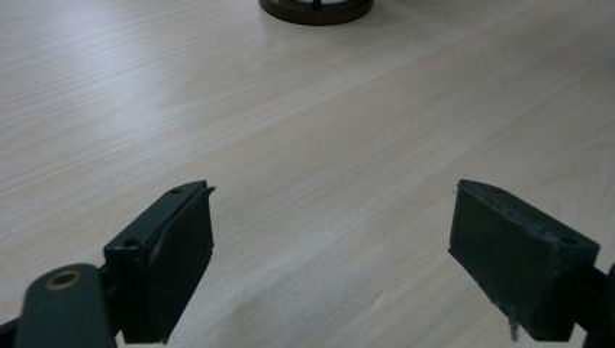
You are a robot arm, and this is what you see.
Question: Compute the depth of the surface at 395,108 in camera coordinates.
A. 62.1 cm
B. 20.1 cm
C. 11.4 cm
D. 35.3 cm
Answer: B

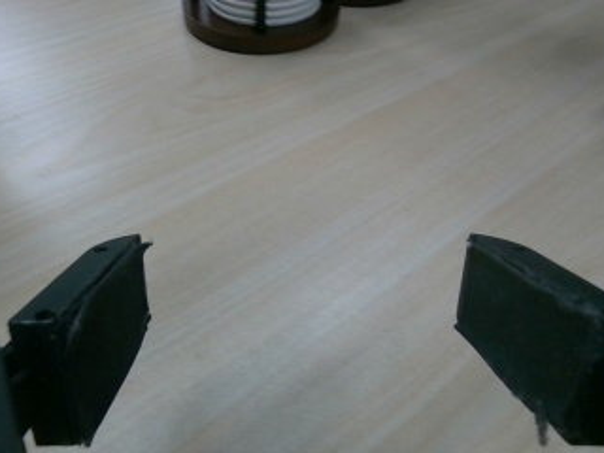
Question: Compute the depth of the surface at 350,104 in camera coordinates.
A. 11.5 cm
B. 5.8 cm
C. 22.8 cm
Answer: C

